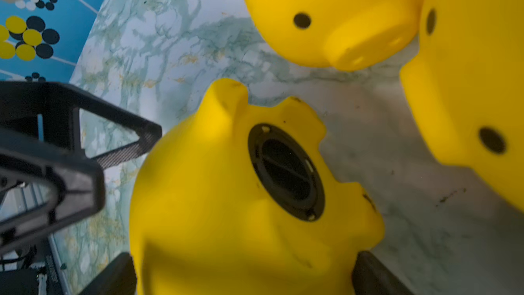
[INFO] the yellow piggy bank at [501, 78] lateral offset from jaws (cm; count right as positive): +6
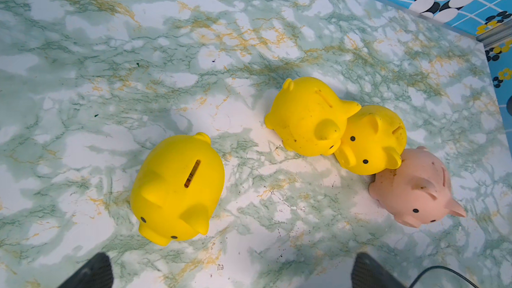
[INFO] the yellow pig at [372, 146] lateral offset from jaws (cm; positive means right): +21
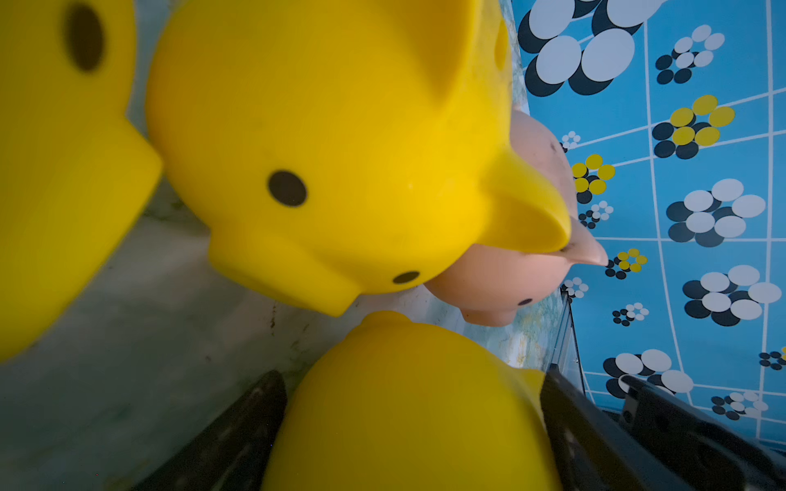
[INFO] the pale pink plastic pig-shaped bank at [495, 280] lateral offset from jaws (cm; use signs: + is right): +4
